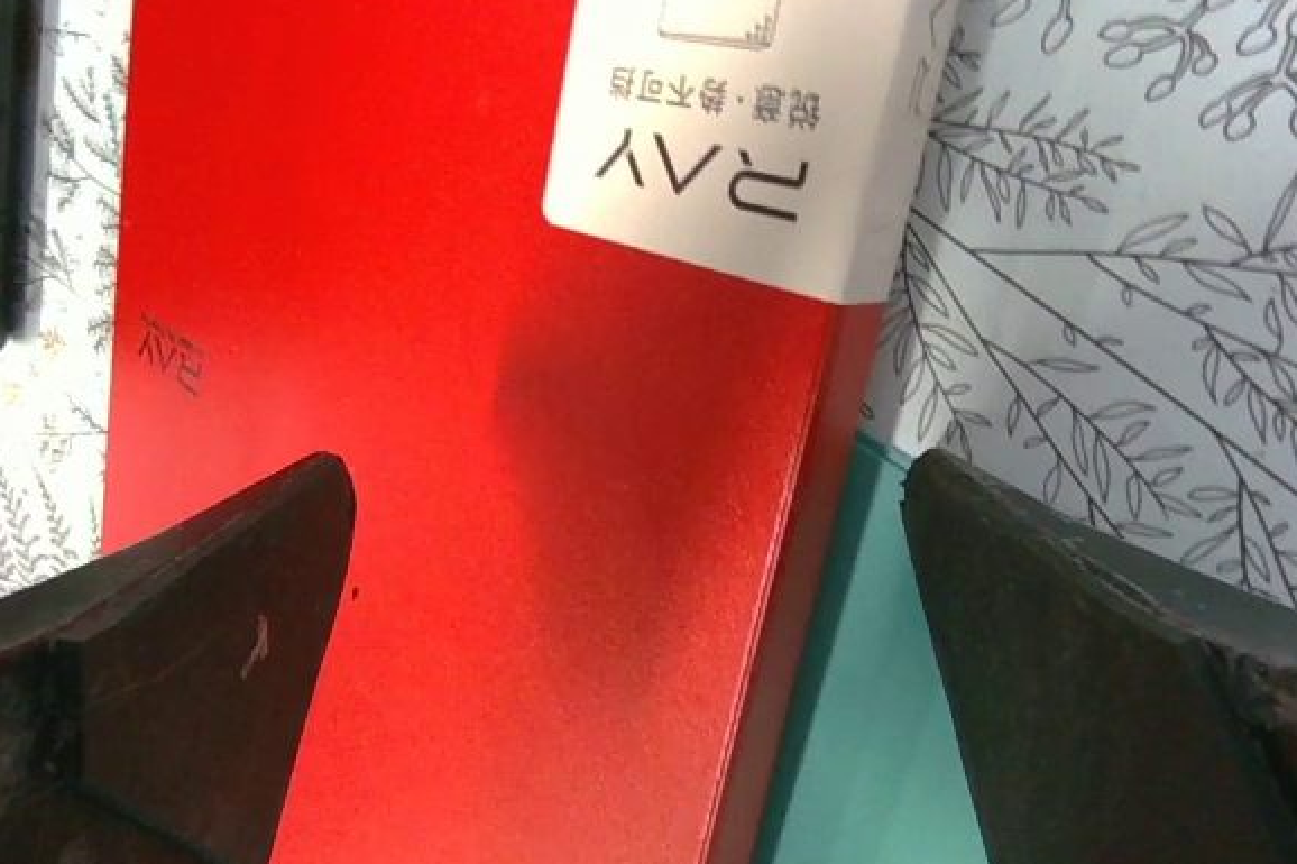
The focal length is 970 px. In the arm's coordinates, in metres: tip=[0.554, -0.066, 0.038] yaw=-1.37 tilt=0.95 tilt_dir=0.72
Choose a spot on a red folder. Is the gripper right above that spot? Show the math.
Red folder: at (580, 402)
Spot straight below the gripper: (649, 464)
Gap right in the picture ~ -0.015 m
Gap up in the picture ~ 0.009 m
Picture right, in the arm's axes = (cos(yaw), sin(yaw)) = (cos(-1.37), sin(-1.37)) = (0.199, -0.980)
Picture up, in the arm's axes = (-sin(yaw), cos(yaw)) = (0.980, 0.199)
Move = gap right * picture right + gap up * picture up = -0.015 * (0.199, -0.980) + 0.009 * (0.980, 0.199) = (0.006, 0.016) m
New position = tip + move = (0.554, -0.066) + (0.006, 0.016) = (0.560, -0.050) m
Length of the move = sqrt(0.006**2 + 0.016**2) = 0.017 m
Lined up (within 0.02 m)? 0.017 < 0.02, so yes
